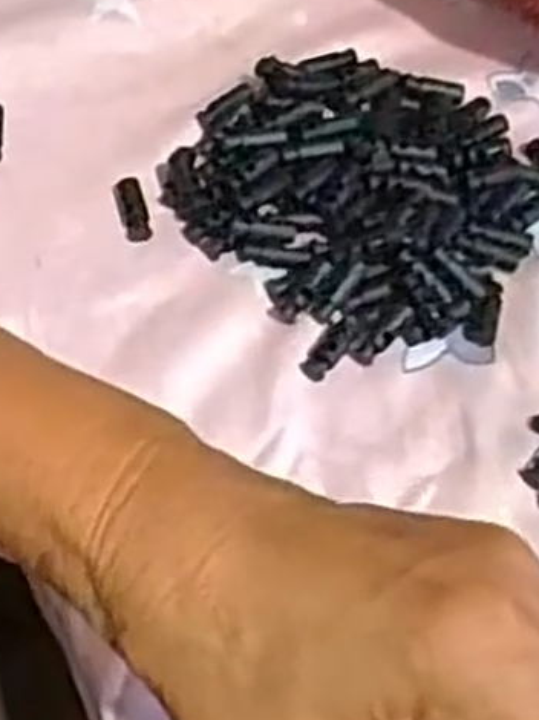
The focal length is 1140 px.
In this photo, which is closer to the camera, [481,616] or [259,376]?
[481,616]

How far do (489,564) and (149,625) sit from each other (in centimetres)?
7.2

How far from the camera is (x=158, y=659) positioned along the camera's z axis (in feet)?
0.81

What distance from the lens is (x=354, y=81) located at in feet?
1.48

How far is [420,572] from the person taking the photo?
0.780 feet

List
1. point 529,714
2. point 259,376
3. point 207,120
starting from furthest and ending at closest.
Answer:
point 207,120 > point 259,376 > point 529,714

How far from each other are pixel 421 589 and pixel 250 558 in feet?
0.12

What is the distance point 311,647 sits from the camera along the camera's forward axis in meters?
0.24

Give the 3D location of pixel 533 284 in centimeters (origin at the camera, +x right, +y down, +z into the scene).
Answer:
(9.6, -2.8, 42.3)

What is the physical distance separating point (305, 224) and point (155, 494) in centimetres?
18.0

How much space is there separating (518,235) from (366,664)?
23.9 centimetres

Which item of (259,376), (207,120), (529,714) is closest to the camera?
(529,714)

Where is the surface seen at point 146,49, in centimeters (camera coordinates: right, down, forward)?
(-5.0, -12.7, 45.7)

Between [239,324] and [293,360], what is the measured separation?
0.077 ft

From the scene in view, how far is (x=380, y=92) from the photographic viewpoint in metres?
0.45

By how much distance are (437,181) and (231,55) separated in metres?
0.10

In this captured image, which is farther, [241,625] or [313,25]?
[313,25]

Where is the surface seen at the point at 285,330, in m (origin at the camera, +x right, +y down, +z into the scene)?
(0.005, -0.011, 0.400)

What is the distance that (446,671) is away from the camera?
22.9 cm

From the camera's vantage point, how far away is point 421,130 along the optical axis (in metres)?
0.44

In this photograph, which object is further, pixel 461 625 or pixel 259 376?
pixel 259 376

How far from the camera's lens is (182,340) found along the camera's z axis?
397 mm

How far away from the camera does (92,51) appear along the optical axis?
0.45 metres
